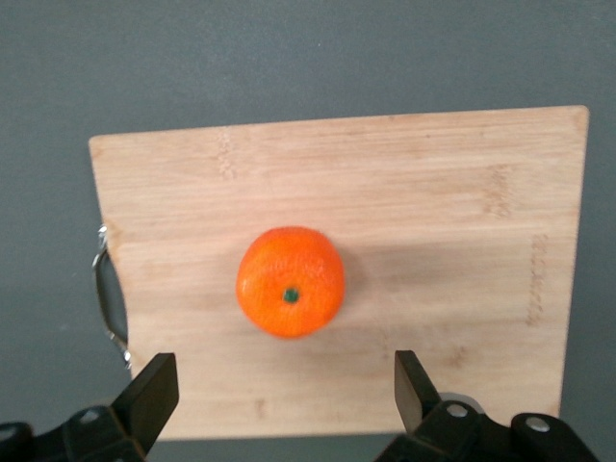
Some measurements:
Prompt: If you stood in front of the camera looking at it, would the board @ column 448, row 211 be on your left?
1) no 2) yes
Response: 2

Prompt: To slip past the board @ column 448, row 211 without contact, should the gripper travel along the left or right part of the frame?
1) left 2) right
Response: 1

